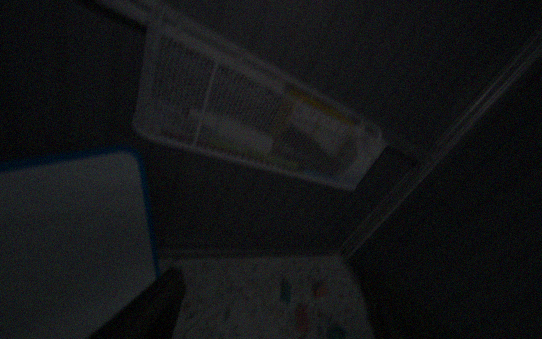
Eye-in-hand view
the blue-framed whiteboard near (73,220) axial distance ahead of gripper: 5.8 cm
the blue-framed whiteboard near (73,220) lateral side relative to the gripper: Left
